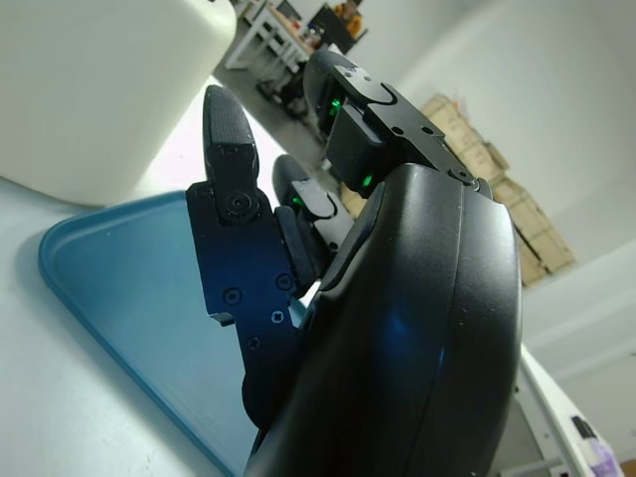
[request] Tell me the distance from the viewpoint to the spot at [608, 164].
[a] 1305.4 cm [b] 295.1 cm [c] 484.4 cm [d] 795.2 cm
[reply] b
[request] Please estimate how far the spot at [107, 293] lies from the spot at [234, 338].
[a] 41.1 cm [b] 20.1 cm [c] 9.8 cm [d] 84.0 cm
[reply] c
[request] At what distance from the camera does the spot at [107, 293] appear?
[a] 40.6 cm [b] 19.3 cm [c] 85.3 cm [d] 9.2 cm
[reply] b
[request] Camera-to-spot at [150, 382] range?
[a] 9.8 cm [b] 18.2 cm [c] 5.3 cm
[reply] b
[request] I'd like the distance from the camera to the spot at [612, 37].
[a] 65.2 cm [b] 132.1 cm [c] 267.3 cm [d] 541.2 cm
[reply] c
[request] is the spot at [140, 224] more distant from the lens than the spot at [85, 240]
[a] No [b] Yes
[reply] b
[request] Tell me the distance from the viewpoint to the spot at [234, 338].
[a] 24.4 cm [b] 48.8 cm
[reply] a
